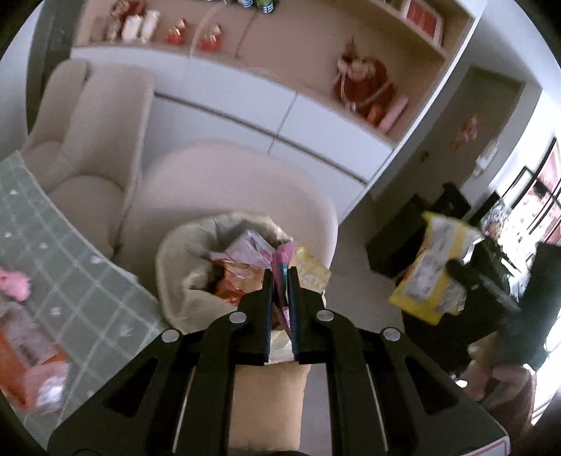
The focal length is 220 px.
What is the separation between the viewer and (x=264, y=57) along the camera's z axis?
76.0 cm

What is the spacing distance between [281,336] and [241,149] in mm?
275

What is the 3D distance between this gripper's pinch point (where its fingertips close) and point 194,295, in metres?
0.124

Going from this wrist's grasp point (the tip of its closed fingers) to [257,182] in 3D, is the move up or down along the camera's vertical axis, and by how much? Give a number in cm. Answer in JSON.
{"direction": "up", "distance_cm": 10.2}

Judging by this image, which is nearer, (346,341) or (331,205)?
(346,341)

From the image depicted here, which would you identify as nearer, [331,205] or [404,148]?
[331,205]

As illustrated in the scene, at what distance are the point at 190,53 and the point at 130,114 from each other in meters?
0.301

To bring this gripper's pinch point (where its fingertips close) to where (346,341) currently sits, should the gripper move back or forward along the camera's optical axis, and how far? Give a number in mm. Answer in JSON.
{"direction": "back", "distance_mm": 70}

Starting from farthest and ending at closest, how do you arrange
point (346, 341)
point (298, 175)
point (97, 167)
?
point (97, 167)
point (298, 175)
point (346, 341)

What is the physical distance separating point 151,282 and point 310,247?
29.7cm

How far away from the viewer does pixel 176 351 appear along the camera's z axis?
0.175ft

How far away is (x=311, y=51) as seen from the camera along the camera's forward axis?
2.375ft

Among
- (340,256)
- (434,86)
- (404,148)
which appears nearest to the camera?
(434,86)

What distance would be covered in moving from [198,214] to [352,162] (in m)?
0.643

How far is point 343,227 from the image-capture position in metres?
1.966

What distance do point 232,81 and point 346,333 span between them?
0.781 metres

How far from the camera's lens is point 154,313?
0.706 feet

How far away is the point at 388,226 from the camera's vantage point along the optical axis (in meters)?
1.736

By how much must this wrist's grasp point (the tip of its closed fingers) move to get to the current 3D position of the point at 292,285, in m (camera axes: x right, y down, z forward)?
(0.007, -0.006, -0.032)

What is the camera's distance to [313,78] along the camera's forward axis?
81.1 cm

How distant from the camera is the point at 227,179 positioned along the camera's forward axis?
32.9cm

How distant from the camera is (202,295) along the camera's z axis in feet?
0.681

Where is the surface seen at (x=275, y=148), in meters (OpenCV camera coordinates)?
(-0.010, -0.281, 0.778)

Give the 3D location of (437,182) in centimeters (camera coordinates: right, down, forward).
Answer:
(161.1, -42.1, 172.7)

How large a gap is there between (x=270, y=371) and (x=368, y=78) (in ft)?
3.667

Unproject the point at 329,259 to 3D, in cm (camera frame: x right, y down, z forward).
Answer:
(9.9, 6.9, 40.9)

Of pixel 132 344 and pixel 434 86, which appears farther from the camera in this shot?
pixel 434 86
